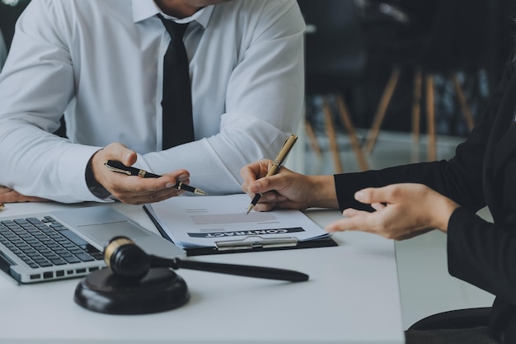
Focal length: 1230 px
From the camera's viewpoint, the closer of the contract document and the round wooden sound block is the round wooden sound block.
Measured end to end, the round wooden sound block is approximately 0.11 meters.
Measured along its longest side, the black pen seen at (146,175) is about 0.14 meters.
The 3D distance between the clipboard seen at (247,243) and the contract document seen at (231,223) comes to 0.10 meters.
